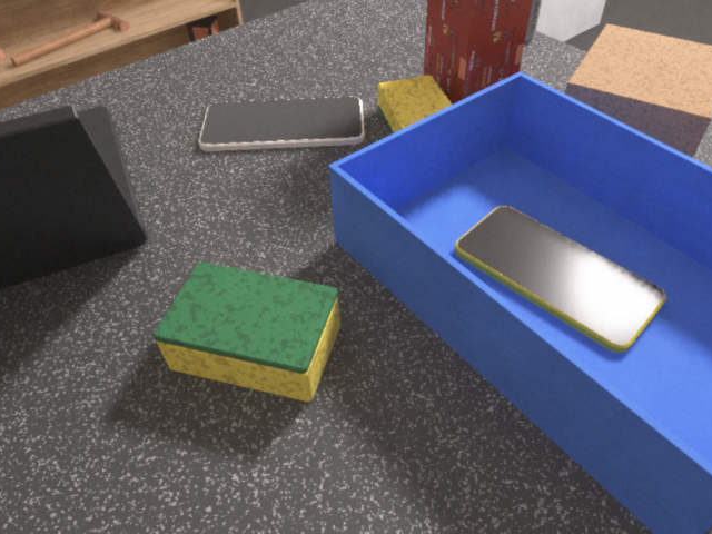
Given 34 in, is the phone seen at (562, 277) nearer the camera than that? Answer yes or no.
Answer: Yes
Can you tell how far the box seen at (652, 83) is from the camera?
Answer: About 19.4 in
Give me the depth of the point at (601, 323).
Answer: About 14.9 in
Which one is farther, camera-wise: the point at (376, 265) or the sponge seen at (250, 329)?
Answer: The point at (376, 265)
